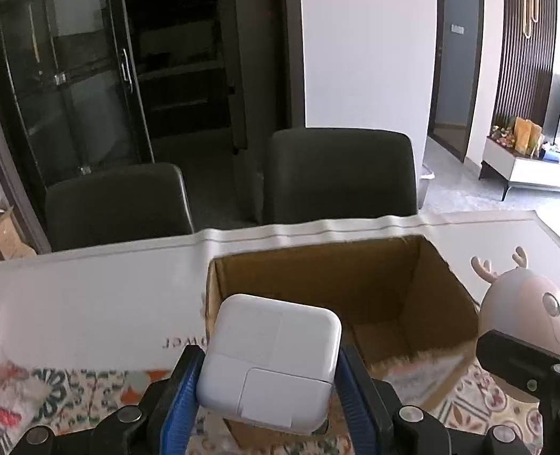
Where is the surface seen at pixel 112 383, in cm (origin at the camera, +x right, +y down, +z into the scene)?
(-22.4, 20.1, 35.7)

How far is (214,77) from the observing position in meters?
2.928

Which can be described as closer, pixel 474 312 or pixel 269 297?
pixel 474 312

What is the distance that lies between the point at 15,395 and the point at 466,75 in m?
3.804

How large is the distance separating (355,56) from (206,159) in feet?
5.918

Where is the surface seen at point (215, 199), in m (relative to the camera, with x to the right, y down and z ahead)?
(-0.431, -0.193, 2.158)

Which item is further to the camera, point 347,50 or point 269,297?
point 347,50

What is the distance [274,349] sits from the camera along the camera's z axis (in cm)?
10.0

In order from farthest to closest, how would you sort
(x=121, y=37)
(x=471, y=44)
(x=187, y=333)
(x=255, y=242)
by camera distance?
(x=471, y=44), (x=121, y=37), (x=255, y=242), (x=187, y=333)

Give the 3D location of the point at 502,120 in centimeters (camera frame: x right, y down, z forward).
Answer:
(185.0, -96.5, 217.4)

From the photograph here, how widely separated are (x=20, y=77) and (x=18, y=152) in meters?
0.411

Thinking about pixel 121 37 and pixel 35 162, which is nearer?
pixel 121 37

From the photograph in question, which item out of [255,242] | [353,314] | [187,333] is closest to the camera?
[353,314]

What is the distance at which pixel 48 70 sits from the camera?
1.127 meters

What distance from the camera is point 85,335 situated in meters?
0.420

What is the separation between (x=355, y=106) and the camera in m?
1.340

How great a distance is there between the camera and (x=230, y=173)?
2.473 m

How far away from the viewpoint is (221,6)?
4.074 ft

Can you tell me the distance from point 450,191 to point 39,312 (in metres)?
2.565

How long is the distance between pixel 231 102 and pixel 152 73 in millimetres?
1812

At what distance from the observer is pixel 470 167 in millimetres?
2630

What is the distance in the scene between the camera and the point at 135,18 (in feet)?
8.017

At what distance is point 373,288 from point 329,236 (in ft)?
0.820
